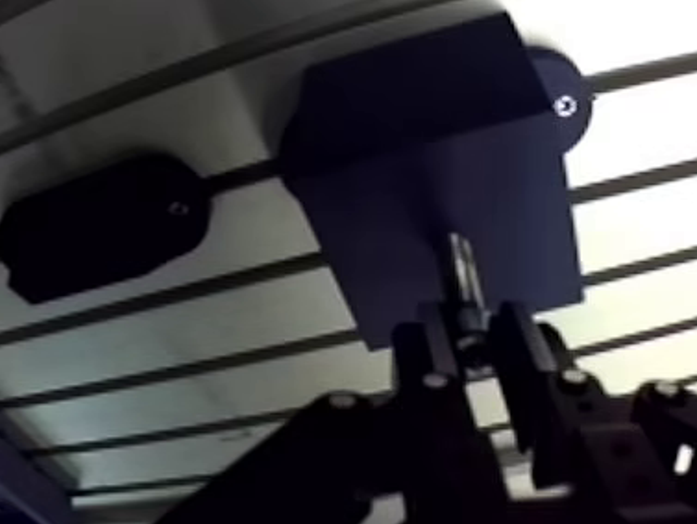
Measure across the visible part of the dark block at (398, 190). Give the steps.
Physical span ~ 7.5 cm
Opposite edges: (304, 212), (565, 152)
Apparent span = sqrt((565 - 304)**2 + (212 - 152)**2) = 268 px
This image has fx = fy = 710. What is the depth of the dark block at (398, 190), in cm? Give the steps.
Distance from the camera = focal length * physical span / apparent span = 710 * 7.5 / 268 = 19.9 cm
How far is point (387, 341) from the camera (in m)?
0.234
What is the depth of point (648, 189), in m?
0.280
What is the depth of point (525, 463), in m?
0.403
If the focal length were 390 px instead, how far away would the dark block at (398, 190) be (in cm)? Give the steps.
Distance from the camera = focal length * physical span / apparent span = 390 * 7.5 / 268 = 10.9 cm
